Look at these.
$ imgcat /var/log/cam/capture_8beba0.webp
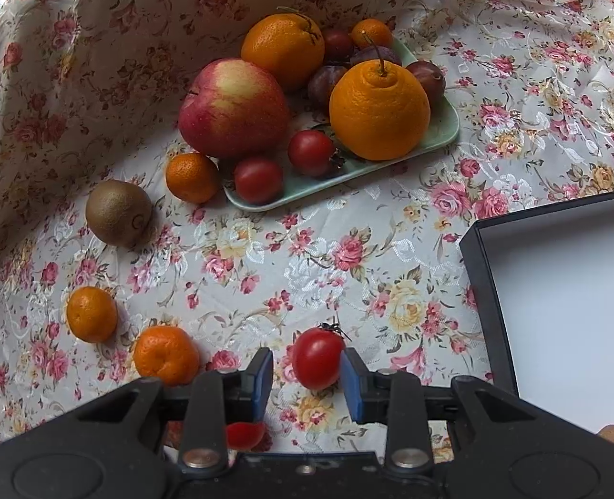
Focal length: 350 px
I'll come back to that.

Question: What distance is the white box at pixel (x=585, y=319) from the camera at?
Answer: 0.188 meters

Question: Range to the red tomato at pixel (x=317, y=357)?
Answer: 0.189 meters

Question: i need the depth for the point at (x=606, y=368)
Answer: 0.174 meters

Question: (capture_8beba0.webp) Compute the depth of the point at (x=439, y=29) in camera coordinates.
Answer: 0.289 meters

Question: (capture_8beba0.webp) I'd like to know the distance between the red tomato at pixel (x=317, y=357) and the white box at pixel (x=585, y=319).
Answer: 0.188 meters

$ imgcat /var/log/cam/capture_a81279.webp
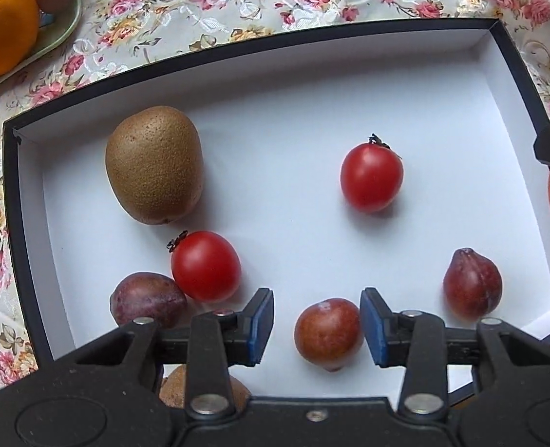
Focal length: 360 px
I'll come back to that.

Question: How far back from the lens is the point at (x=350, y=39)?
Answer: 0.190 meters

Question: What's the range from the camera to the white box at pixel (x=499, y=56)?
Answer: 0.200 meters

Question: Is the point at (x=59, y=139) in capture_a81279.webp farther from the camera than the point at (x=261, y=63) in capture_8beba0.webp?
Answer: No

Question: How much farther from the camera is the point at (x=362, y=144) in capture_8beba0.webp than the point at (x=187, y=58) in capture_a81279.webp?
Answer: 0.048 meters

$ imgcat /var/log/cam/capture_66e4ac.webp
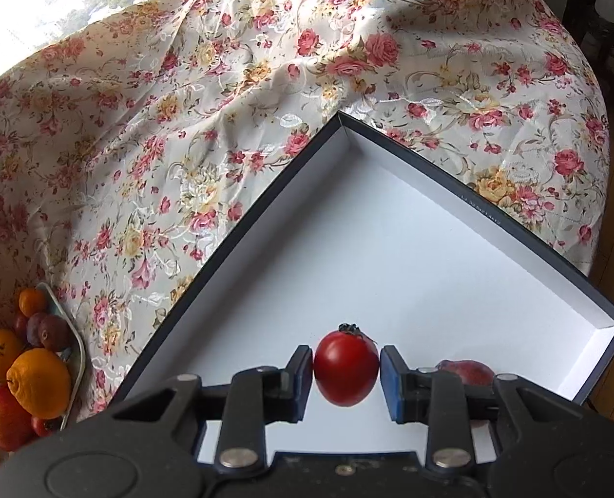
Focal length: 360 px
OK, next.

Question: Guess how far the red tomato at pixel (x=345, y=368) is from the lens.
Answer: 0.127 meters

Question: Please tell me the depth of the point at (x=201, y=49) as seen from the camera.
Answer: 0.352 meters

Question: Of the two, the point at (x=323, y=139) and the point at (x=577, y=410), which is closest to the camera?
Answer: The point at (x=577, y=410)

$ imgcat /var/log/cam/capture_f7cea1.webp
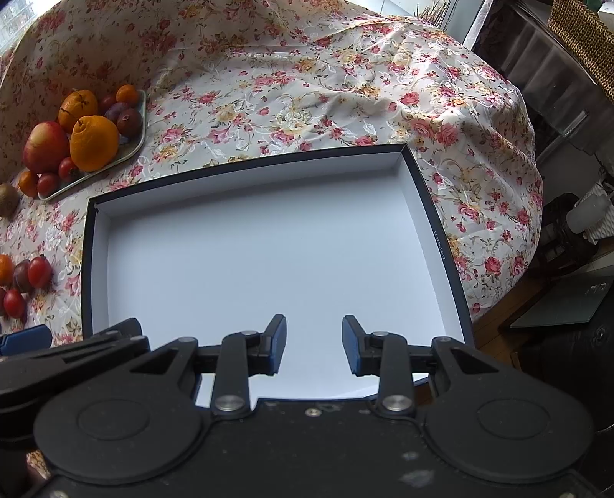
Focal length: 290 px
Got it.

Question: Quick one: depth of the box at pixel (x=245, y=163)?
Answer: 0.244 meters

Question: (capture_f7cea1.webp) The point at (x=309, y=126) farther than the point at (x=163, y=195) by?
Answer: 0.063 meters

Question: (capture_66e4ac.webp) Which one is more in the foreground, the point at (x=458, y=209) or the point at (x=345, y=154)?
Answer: The point at (x=458, y=209)

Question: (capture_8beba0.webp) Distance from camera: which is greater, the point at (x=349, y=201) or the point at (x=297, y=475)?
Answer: The point at (x=349, y=201)

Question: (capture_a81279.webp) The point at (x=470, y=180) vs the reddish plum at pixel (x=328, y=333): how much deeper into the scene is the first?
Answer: 0.053 meters

